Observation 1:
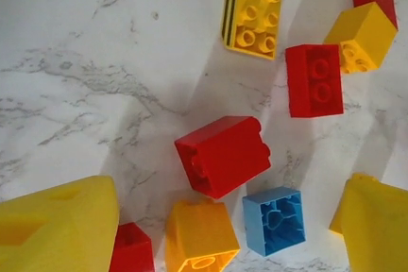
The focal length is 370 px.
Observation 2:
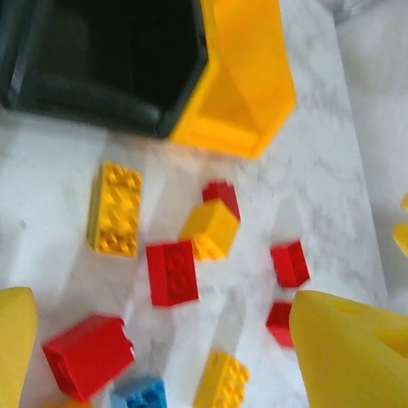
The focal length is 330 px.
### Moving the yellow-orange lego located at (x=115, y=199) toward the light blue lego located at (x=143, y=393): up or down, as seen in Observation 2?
Down.

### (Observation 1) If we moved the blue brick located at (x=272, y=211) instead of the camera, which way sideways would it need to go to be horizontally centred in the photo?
Left.

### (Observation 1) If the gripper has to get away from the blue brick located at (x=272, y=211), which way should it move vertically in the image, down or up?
Up.

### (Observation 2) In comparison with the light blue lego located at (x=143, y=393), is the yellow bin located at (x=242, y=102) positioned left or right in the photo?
Right.

